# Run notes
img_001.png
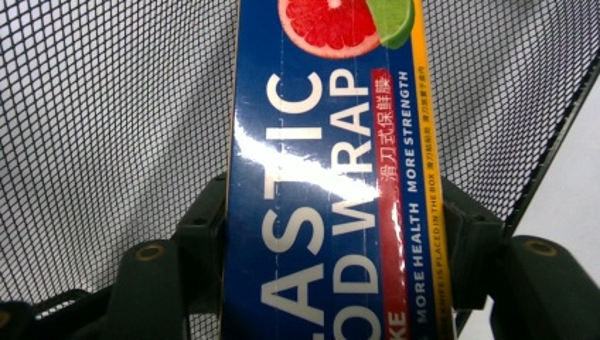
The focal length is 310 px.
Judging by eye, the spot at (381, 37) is 83 mm from the camera.
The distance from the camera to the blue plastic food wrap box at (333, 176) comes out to 77 mm.
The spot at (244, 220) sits 76 mm from the camera.
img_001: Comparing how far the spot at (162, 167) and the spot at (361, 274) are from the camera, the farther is the spot at (162, 167).
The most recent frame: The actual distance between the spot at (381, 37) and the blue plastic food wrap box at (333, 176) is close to 40 mm.
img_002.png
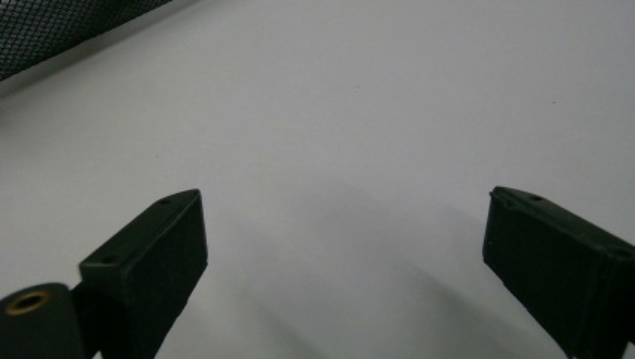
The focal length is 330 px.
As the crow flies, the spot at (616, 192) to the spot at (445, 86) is 97 mm.
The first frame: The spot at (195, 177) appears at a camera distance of 190 mm.
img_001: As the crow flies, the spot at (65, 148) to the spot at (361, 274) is 215 mm.
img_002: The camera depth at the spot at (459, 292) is 119 mm.
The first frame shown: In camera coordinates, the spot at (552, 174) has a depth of 166 mm.
